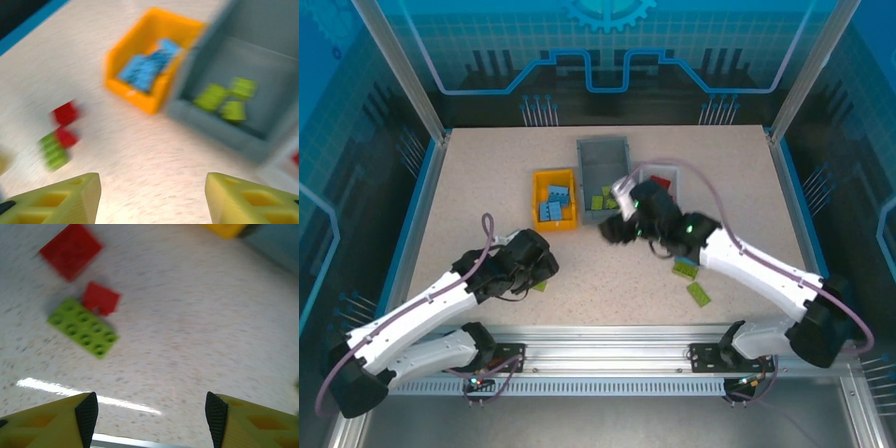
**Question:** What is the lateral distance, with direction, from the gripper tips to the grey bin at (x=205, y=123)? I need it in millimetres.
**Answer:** 78mm to the right.

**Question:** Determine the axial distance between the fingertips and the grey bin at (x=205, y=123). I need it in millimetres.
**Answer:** Approx. 162mm.

